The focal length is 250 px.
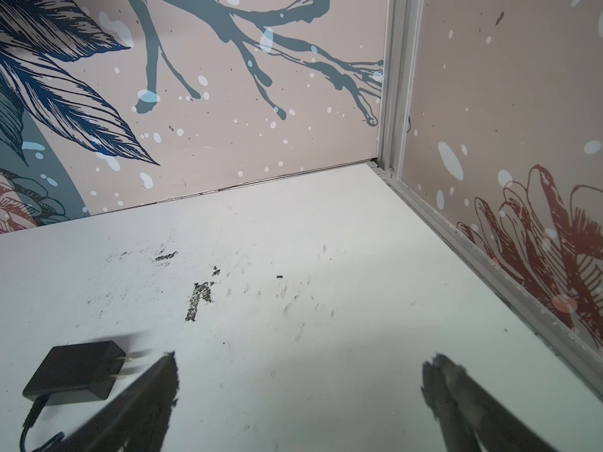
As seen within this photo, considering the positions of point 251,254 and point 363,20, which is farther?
point 363,20

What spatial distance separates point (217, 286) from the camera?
28.1 cm

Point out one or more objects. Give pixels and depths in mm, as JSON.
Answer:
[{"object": "adapter", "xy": [76, 372], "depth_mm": 197}]

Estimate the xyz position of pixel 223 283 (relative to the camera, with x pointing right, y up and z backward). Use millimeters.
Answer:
(-87, -59, -285)

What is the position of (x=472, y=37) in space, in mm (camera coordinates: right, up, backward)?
(197, 204, -288)

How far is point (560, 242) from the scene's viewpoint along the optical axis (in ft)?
0.796

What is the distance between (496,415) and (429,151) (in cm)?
40.5

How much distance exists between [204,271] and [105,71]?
0.322 meters

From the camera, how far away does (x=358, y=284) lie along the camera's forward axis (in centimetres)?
26.5

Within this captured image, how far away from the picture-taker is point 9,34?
0.333 m

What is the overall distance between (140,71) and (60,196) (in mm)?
253

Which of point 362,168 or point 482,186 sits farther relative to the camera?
point 362,168

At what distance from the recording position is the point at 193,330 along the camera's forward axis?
0.242 m

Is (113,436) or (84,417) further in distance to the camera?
(84,417)

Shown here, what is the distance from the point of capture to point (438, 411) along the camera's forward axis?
0.089 meters

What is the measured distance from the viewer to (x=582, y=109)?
204mm

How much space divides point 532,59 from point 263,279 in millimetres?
330

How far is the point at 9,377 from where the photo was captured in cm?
22.7
